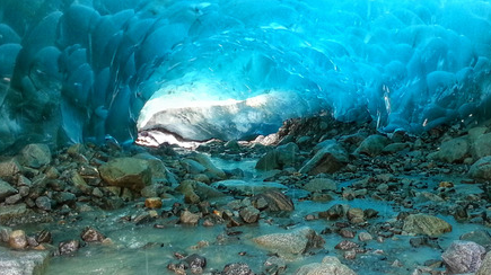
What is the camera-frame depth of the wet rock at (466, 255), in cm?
492.6
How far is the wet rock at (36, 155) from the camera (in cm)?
630.5
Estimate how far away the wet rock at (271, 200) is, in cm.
661.7
